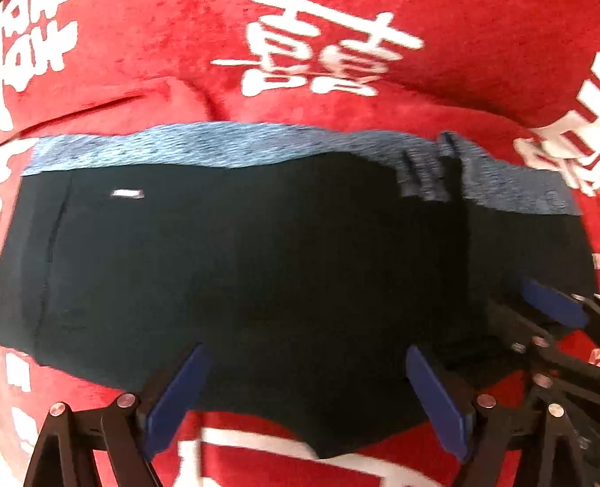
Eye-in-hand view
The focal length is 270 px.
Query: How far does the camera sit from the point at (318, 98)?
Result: 23.4cm
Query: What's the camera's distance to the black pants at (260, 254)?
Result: 16.1cm
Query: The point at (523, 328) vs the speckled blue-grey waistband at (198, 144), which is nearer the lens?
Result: the point at (523, 328)
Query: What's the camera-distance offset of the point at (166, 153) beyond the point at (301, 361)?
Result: 2.7cm
